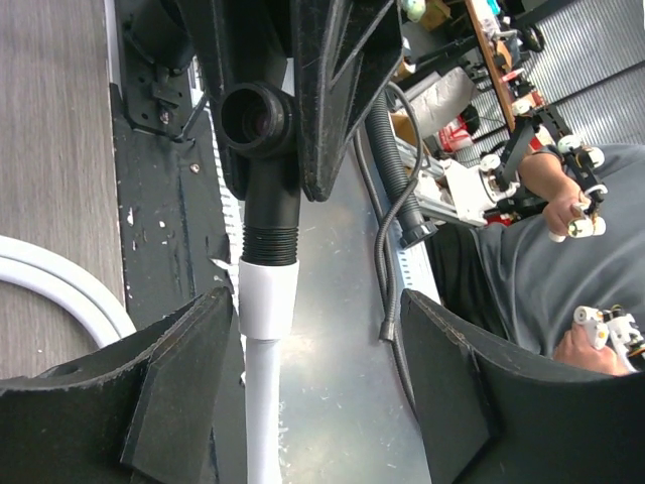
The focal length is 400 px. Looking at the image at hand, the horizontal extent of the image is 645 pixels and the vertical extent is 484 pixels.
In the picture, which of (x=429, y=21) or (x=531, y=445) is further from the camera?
(x=429, y=21)

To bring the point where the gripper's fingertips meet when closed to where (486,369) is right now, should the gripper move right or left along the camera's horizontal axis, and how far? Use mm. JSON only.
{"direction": "right", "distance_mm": 34}

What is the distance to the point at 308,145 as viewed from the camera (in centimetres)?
12.3

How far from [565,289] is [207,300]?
100.4 centimetres

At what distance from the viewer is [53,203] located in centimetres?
28.9

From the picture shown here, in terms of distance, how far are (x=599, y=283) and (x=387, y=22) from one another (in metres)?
0.96

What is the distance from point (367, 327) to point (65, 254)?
0.37 meters

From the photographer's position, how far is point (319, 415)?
426 millimetres

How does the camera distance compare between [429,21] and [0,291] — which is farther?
[429,21]

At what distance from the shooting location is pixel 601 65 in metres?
3.33

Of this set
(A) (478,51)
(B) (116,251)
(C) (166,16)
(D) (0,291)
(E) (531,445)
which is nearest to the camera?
(E) (531,445)

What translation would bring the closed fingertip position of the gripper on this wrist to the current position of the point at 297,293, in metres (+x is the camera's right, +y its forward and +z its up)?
(-0.026, 0.309, -0.039)

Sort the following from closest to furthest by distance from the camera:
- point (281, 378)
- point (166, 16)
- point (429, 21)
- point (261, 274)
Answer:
point (261, 274)
point (166, 16)
point (281, 378)
point (429, 21)

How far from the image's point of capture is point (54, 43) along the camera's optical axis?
1.074 feet

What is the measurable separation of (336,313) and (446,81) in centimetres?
286.6

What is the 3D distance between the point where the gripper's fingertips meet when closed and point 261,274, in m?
0.02

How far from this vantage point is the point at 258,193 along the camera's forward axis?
132 mm

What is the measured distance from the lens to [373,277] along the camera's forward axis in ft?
1.94

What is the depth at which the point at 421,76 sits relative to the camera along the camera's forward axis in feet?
10.16

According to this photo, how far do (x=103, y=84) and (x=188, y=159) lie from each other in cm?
9.7

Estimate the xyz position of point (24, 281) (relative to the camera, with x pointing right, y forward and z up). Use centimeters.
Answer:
(-19.3, 25.3, -2.4)

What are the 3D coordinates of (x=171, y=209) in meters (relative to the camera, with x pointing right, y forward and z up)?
(-0.140, 0.364, 0.032)

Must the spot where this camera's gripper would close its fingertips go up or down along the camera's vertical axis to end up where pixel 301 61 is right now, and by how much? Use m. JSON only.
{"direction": "up", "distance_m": 0.073}

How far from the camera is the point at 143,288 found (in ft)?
1.05

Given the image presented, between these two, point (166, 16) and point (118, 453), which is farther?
point (166, 16)

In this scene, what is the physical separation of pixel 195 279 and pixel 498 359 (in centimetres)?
31.9

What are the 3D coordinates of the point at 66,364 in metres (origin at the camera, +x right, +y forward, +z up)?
(-0.050, 0.077, -0.024)
